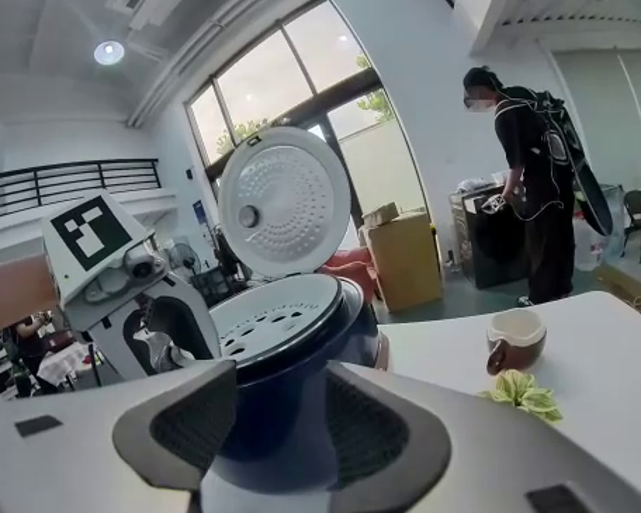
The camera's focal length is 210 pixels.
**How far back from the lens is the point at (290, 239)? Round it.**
Approximately 37 cm.

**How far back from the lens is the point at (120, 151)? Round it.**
Approximately 297 cm.

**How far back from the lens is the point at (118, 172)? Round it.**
Approximately 293 cm.

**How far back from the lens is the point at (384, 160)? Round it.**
Approximately 273 cm.

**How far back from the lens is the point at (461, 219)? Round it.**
Approximately 180 cm.

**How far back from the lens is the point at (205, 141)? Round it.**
Approximately 355 cm.

